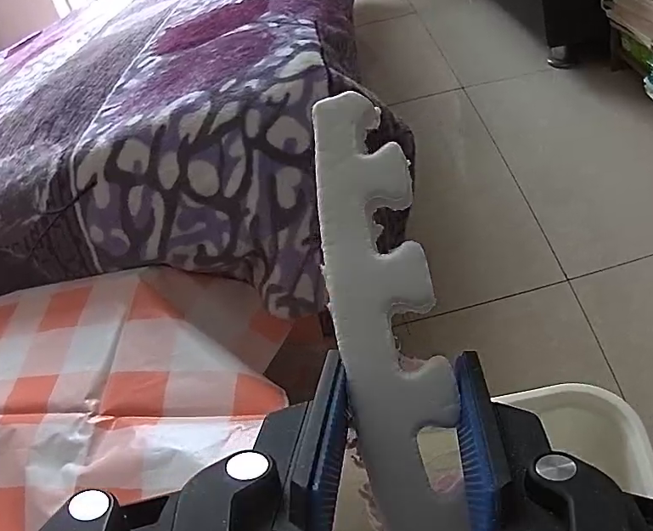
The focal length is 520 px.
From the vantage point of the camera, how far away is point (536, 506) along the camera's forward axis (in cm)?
7.2

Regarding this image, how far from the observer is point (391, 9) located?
61.88 inches

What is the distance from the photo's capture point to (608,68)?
964 mm

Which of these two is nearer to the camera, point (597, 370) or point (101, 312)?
point (101, 312)

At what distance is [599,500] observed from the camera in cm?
6.5

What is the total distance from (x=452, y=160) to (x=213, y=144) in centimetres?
53.6

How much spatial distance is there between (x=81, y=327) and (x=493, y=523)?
45.4cm

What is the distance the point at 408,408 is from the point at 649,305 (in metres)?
0.592

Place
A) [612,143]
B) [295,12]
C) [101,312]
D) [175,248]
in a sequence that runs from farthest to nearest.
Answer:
[612,143], [295,12], [175,248], [101,312]

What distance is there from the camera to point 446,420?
112 millimetres

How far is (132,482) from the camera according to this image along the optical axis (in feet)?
1.033

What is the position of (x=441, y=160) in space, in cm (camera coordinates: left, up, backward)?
(-20.0, 18.5, -89.8)

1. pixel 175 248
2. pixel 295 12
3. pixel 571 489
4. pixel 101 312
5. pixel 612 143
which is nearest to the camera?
pixel 571 489

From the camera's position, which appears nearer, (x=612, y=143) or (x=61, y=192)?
(x=61, y=192)

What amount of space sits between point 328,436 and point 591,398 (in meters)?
0.228

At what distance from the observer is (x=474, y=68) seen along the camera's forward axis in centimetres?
111.8

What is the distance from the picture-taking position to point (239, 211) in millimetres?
468

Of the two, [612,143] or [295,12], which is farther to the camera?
[612,143]

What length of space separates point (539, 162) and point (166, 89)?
60.3cm

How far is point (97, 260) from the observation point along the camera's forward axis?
1.708 ft

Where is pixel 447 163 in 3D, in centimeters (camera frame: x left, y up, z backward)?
(-20.9, 17.8, -88.8)

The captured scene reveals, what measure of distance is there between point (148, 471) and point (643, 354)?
0.530 meters

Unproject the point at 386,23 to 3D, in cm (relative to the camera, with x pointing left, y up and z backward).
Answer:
(-16.9, 74.6, -149.0)
